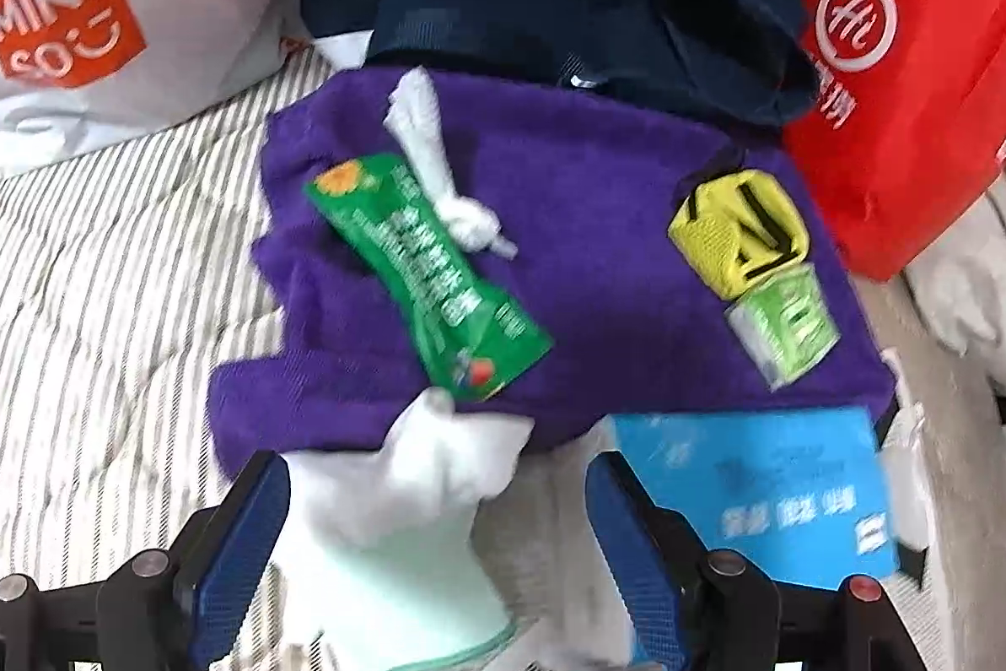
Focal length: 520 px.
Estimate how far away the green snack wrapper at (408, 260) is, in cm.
23.5
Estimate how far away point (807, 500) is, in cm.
15.6
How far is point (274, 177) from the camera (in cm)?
22.5
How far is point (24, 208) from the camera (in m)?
0.24
